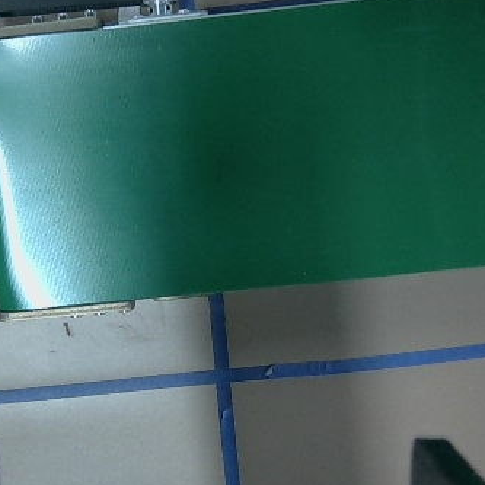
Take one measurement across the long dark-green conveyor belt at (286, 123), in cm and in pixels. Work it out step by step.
True size: about 14.7 cm
Endpoints: (274, 10), (304, 282)
Size in pixels = sqrt((304 - 274)^2 + (282 - 10)^2) = 274 px
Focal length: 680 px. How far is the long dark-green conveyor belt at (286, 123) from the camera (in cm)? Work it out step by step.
Distance from the camera = focal length * true size / size in pixels = 680 * 14.7 / 274 = 36.5 cm
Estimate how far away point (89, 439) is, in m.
0.473
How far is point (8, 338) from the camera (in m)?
0.460
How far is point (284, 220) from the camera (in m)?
0.369
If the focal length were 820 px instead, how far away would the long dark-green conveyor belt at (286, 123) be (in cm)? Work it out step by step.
Distance from the camera = focal length * true size / size in pixels = 820 * 14.7 / 274 = 44.0 cm
